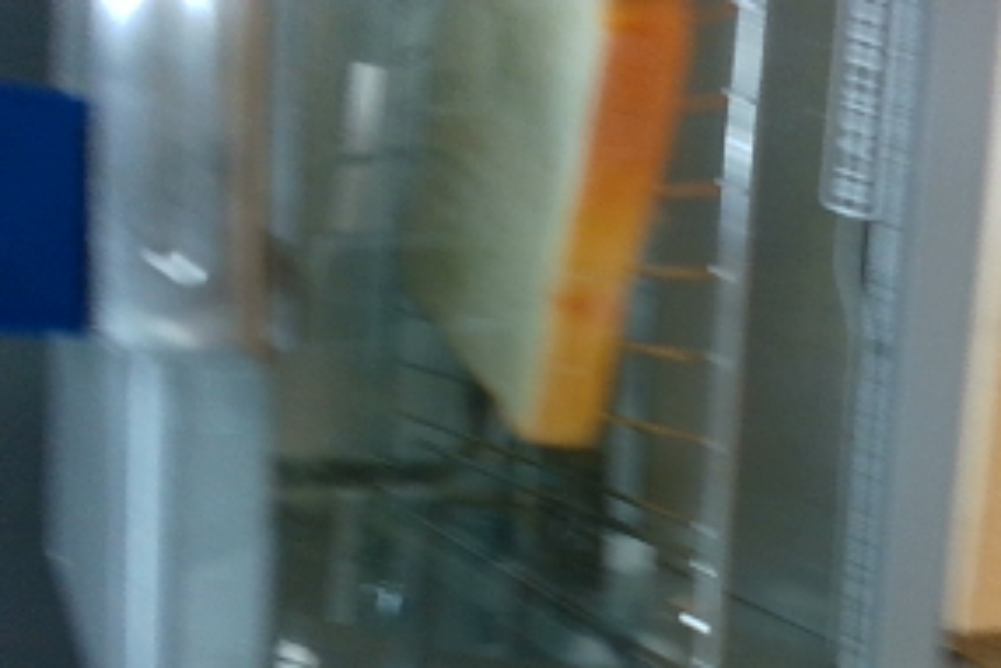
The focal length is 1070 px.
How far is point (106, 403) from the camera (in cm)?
21.9
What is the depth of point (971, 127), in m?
0.24
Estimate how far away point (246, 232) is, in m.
0.15
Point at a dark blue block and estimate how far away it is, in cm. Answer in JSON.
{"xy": [43, 281], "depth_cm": 22.5}
